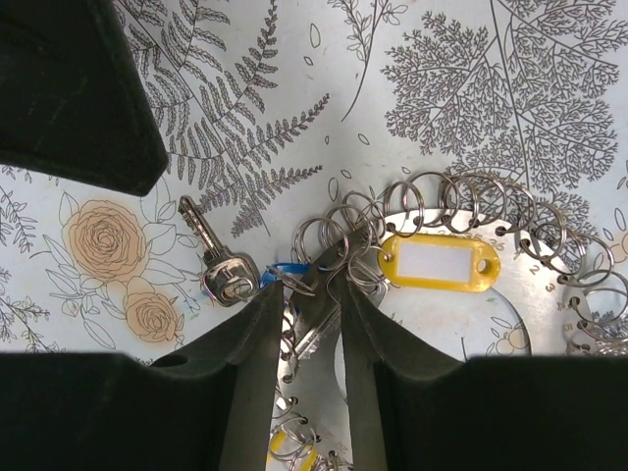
[request] When the wrist drifts right in the image from above the yellow-tagged key @ (424, 260), is it going away from or toward the silver key @ (232, 275)?
[reply] Away from
[request] Approaching the yellow-tagged key @ (424, 260) to sweep it apart from the silver key @ (232, 275): come at it from the right or left, in camera terms?
[reply] Left
